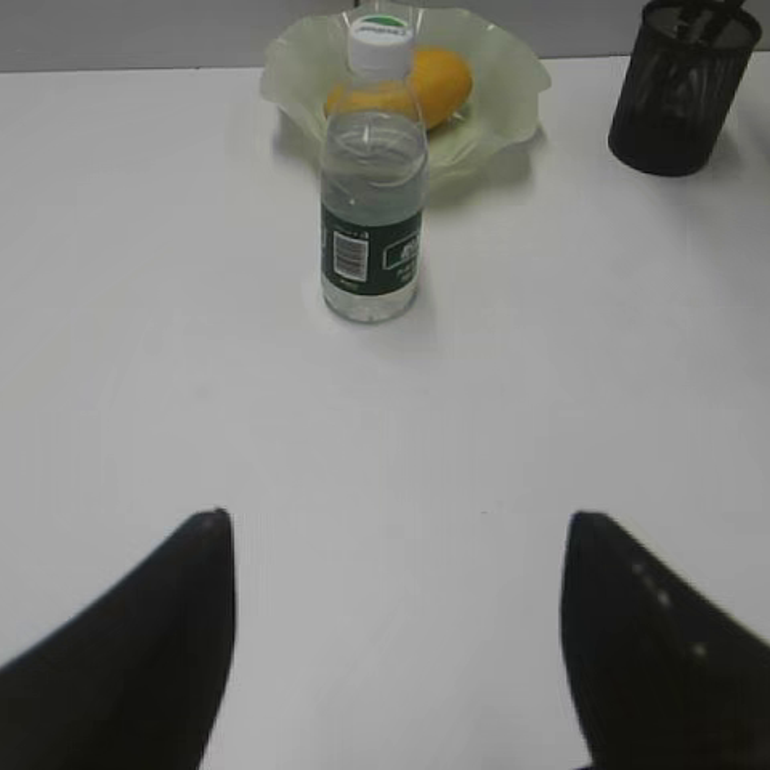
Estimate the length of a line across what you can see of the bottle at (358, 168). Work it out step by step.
True size: about 5.3 cm
Opposite edges: (321, 168), (425, 168)
Size in pixels = 425 - 321 = 104 px
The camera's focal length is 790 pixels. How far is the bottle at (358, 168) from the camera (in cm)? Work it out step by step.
Distance from the camera = focal length * true size / size in pixels = 790 * 5.3 / 104 = 40.3 cm
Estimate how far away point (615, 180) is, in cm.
58.2
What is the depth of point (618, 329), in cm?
47.3
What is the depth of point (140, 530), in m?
0.37
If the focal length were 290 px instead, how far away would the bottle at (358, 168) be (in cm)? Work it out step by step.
Distance from the camera = focal length * true size / size in pixels = 290 * 5.3 / 104 = 14.8 cm
